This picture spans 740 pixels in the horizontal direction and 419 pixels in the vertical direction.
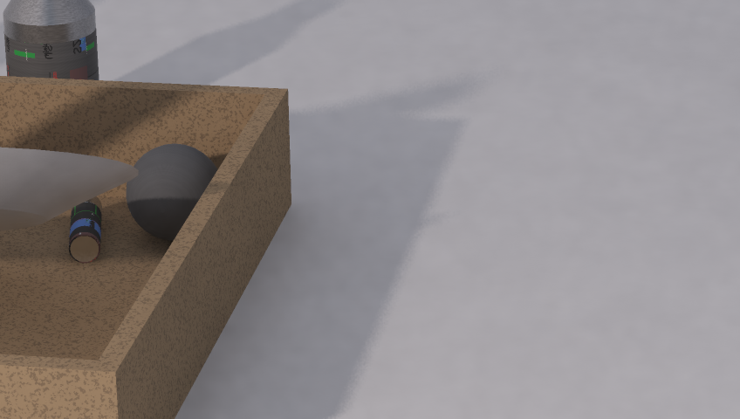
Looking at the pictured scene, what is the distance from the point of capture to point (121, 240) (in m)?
1.66

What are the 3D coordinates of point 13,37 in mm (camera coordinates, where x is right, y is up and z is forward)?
(-228, 110, 1792)

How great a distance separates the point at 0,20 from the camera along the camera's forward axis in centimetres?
206.3

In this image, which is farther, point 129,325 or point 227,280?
point 227,280

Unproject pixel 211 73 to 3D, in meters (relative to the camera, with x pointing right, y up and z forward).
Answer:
(-0.110, 0.094, 1.946)

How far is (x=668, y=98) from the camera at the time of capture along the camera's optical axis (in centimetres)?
188.4

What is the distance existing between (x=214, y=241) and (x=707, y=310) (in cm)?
27.9

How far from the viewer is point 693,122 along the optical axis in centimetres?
184.0

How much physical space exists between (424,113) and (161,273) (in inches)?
18.25

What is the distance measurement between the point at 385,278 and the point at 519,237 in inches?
3.88

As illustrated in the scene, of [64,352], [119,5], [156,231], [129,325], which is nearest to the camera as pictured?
[129,325]

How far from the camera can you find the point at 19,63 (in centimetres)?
179.5

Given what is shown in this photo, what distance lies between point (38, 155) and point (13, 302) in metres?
0.18

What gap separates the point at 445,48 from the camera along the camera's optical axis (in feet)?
6.52

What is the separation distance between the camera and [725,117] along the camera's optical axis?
1.85 m

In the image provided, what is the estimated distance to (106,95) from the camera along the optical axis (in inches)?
67.01

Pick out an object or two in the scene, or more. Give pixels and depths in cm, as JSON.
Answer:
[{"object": "battery", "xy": [85, 230], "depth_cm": 163.1}]

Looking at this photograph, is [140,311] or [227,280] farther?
[227,280]
